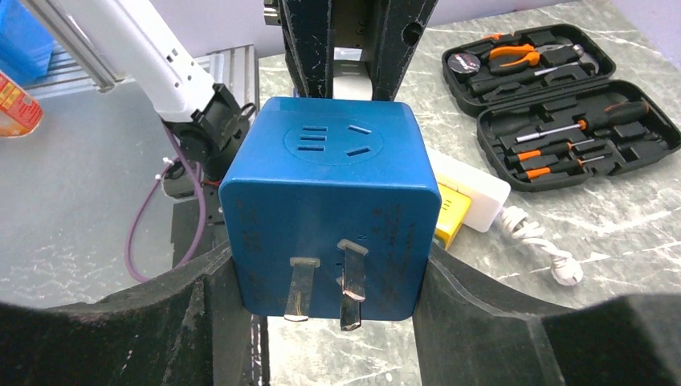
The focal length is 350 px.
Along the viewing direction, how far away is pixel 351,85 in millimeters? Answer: about 149 millimetres
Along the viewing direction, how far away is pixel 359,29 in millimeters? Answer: about 143 millimetres
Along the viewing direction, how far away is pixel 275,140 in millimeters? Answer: about 107 millimetres
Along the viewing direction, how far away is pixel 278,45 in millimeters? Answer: about 722 millimetres
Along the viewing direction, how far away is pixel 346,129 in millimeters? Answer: about 115 millimetres
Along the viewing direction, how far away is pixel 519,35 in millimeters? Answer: about 609 millimetres
